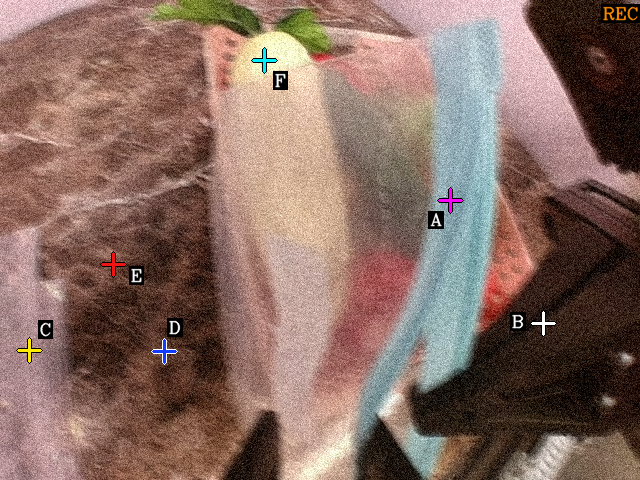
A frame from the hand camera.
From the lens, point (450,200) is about 2.5 inches away.
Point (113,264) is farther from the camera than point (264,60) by 1.8 inches.
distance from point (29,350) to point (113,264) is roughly 3.8 inches
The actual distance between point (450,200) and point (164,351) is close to 8.5 inches.
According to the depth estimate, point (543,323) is 3.0 inches from the camera.
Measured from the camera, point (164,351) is 8.5 inches away.
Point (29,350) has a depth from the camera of 7.2 inches.
